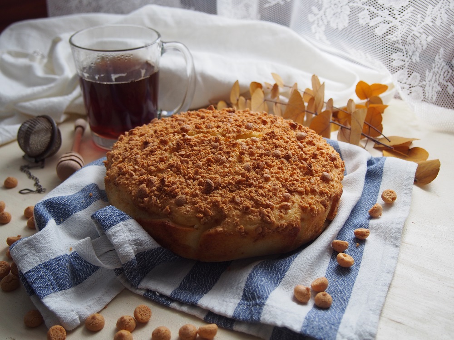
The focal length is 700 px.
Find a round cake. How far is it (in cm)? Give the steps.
Position in the image: (226, 182)
Edge pixels: (106, 175), (341, 190)
Span in the image = sqrt((341 - 106)^2 + (190 - 175)^2) = 235 px
True span ≈ 18.5 cm
Distance from the camera = focal length * true span / span in the image = 700 * 18.5 / 235 = 55.1 cm
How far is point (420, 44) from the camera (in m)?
0.700
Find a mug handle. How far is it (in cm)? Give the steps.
Position in the image: (189, 75)
Edge pixels: (180, 43), (183, 110)
Span in the image = sqrt((183 - 180)^2 + (110 - 43)^2) = 67 px
True span ≈ 7.0 cm
Distance from the camera = focal length * true span / span in the image = 700 * 7.0 / 67 = 73.1 cm
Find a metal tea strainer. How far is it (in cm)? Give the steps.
Position in the image: (38, 145)
Edge pixels: (30, 192), (44, 115)
Span in the image = sqrt((44 - 30)^2 + (192 - 115)^2) = 78 px
True span ≈ 7.5 cm
Distance from the camera = focal length * true span / span in the image = 700 * 7.5 / 78 = 67.3 cm
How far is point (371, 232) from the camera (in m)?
0.555
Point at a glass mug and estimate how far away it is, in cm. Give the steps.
Position in the image: (124, 78)
Edge pixels: (111, 148), (125, 25)
Span in the image = sqrt((125 - 111)^2 + (148 - 25)^2) = 124 px
True span ≈ 12.1 cm
Distance from the camera = focal length * true span / span in the image = 700 * 12.1 / 124 = 68.3 cm
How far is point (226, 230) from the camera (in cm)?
52.0
